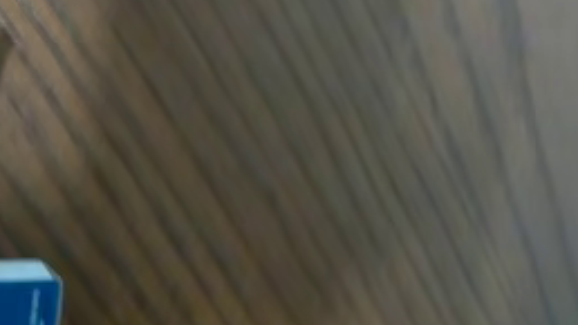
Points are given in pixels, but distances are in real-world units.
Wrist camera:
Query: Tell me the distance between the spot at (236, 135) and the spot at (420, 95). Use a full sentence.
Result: The actual distance between the spot at (236, 135) and the spot at (420, 95) is close to 0.047 m.
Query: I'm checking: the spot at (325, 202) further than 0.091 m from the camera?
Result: yes
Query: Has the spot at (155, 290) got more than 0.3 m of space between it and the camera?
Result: no
